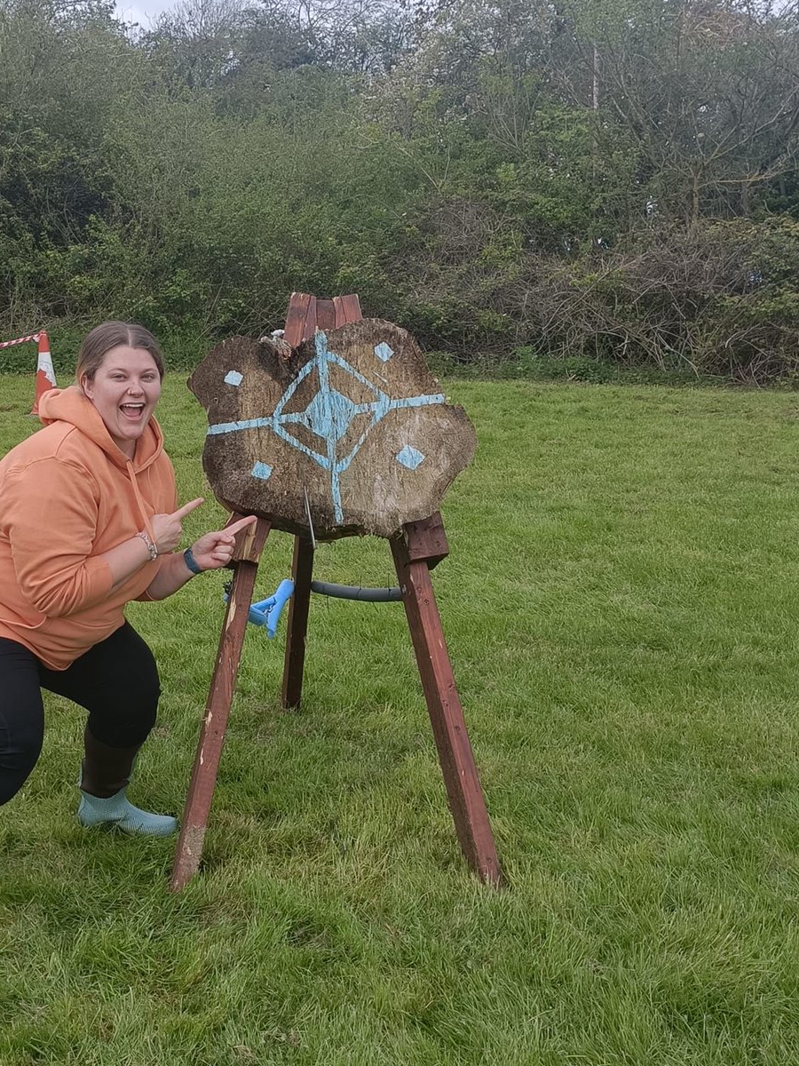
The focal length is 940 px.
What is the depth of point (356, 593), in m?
3.595
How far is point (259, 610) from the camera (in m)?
4.000
